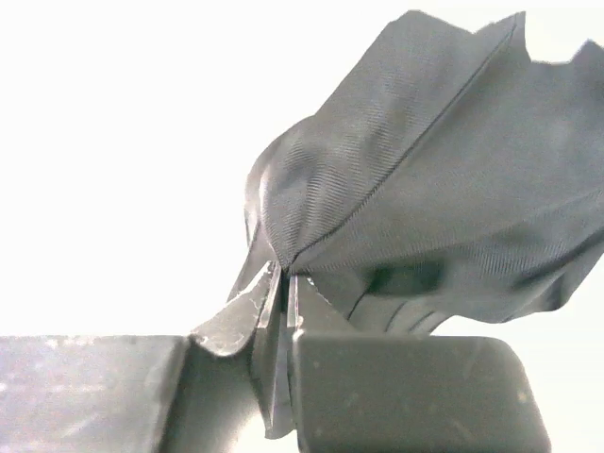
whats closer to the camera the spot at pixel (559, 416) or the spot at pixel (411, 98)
The spot at pixel (411, 98).
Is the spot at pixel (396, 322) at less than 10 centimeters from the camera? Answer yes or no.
No.
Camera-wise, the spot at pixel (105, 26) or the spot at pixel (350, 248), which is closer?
The spot at pixel (350, 248).
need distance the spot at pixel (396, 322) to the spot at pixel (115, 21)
34.0 centimeters.
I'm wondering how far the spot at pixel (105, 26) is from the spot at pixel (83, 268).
22.7 centimeters.
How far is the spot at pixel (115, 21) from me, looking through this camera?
32.1 centimeters.
